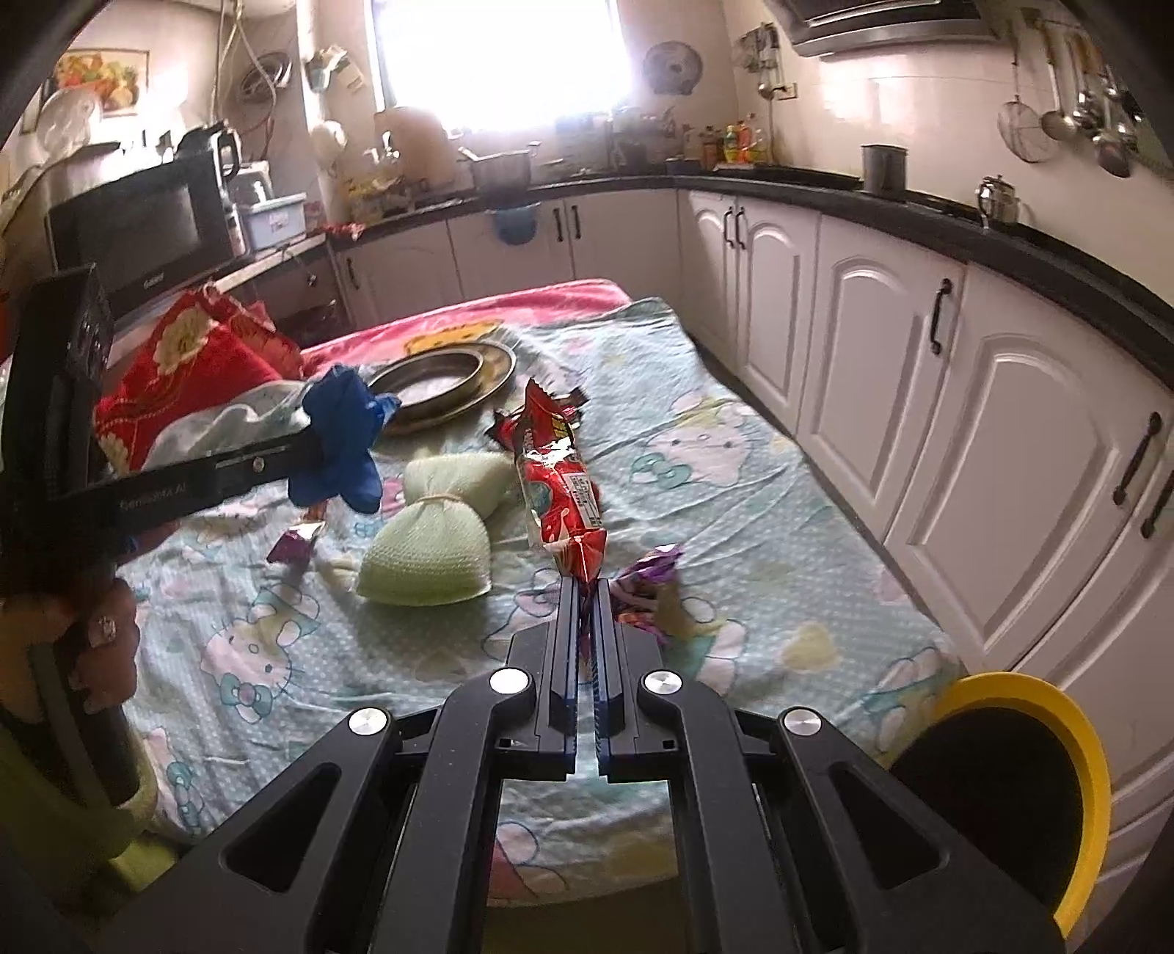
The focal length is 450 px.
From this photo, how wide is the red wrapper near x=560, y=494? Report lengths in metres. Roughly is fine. Somewhere near 0.02 m.
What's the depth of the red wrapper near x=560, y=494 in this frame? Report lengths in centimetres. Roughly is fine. It's 15 cm away.
